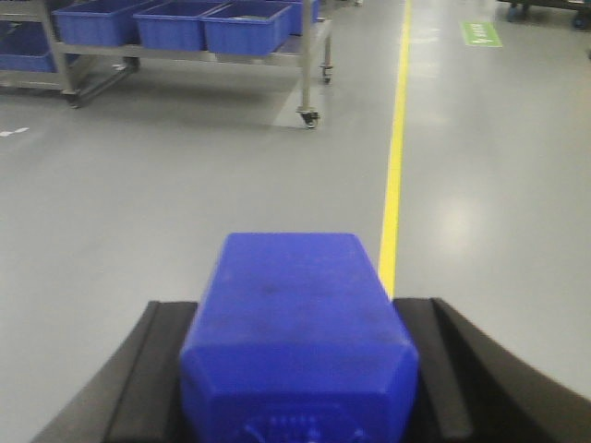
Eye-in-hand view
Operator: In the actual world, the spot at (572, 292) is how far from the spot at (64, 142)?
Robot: 238.0 cm.
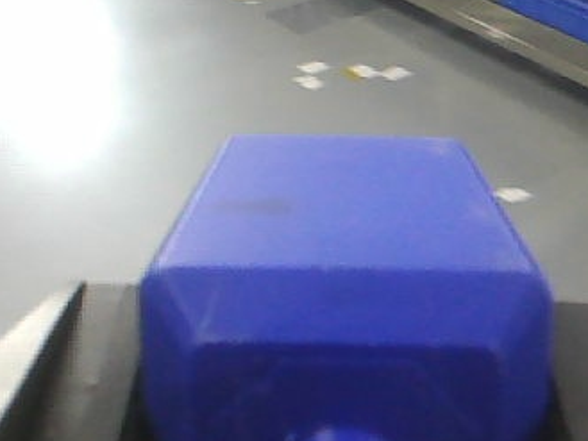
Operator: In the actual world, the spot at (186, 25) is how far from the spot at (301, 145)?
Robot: 242.4 cm.
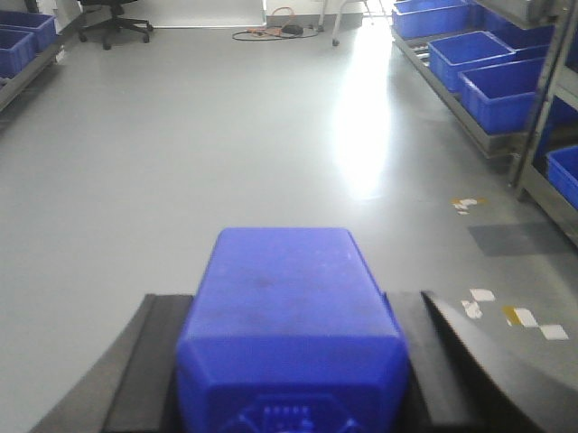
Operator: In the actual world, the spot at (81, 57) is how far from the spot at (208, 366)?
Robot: 395.9 cm.
